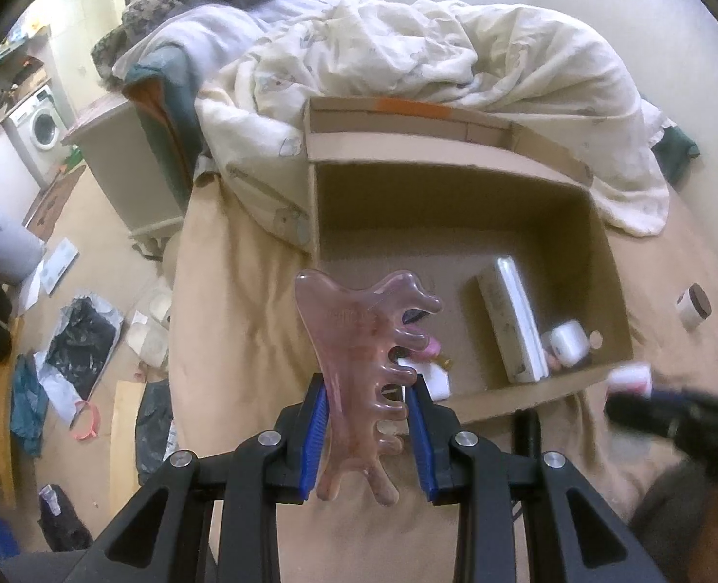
<question>Between the surface at [263, 325] and the comb at [366, 356], how far is it?
[A] 37.2 centimeters
[B] 125.1 centimeters
[C] 20.3 centimeters
[D] 68.2 centimeters</question>
<answer>[C]</answer>
<question>Between the surface at [277, 155] and the surface at [368, 493], how far is it?
[A] 68.7 centimeters
[B] 6.9 centimeters
[C] 31.9 centimeters
[D] 14.8 centimeters</question>
<answer>[C]</answer>
<question>Between the surface at [188, 395] and the surface at [557, 376], how far is it?
[A] 91.9 centimeters
[B] 36.3 centimeters
[C] 57.8 centimeters</question>
<answer>[B]</answer>
<question>Between the surface at [234, 285] and the surface at [446, 168], how far is it?
[A] 11.1 centimeters
[B] 52.7 centimeters
[C] 5.1 centimeters
[D] 24.2 centimeters</question>
<answer>[D]</answer>
<question>Which has more distance from the camera: the comb at [366, 356] or the surface at [557, 376]?
[A] the comb at [366, 356]
[B] the surface at [557, 376]</question>
<answer>[B]</answer>
<question>I need to know which is nearer the camera, the surface at [234, 285] or the surface at [188, 395].
[A] the surface at [188, 395]
[B] the surface at [234, 285]</question>
<answer>[A]</answer>
